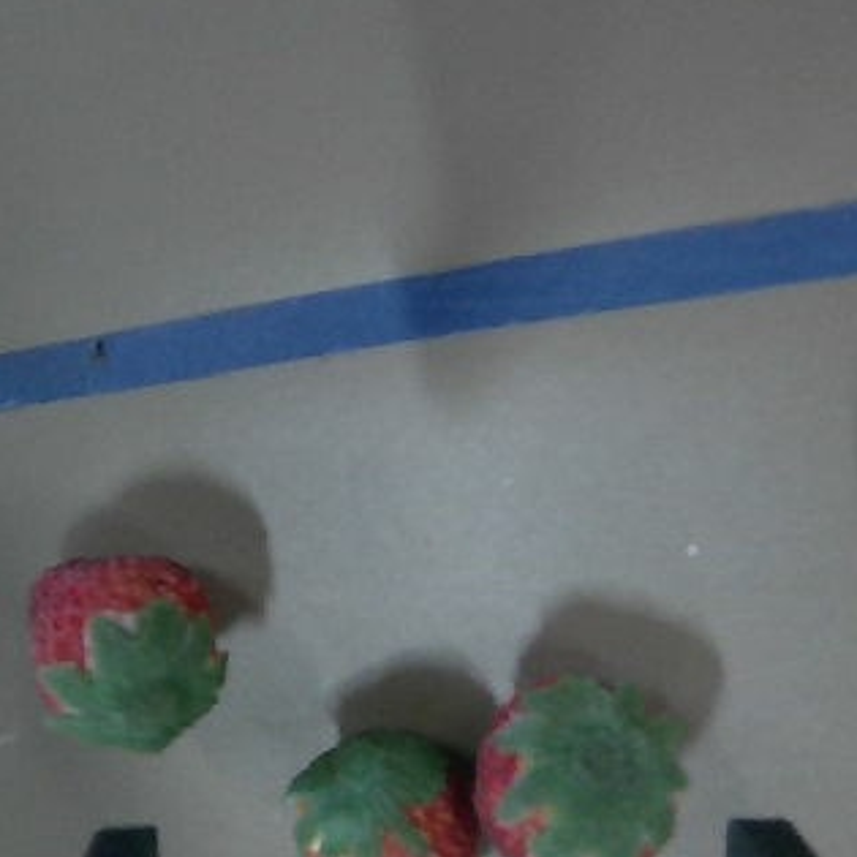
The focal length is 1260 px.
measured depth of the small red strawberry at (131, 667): 0.204 m.
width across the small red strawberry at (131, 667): 0.031 m.
